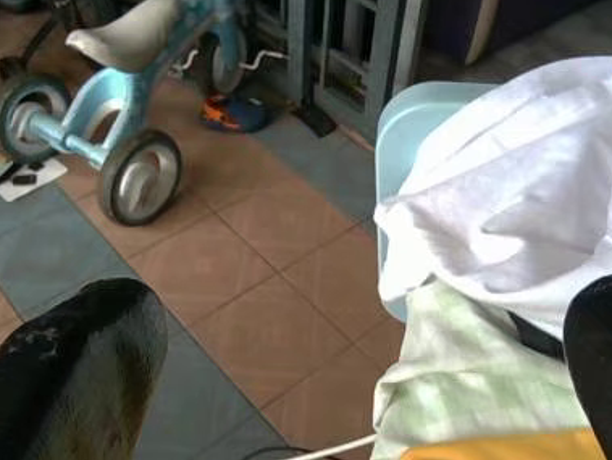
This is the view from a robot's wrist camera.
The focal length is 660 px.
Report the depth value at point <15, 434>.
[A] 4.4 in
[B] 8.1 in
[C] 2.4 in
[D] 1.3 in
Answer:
C
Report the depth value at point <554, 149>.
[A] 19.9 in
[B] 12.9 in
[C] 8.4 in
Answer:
B
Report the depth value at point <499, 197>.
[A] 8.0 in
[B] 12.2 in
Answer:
B
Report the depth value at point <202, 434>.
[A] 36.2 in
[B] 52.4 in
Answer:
A
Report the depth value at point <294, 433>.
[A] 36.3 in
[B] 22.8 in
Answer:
A
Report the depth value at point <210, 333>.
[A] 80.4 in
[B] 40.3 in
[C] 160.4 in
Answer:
B
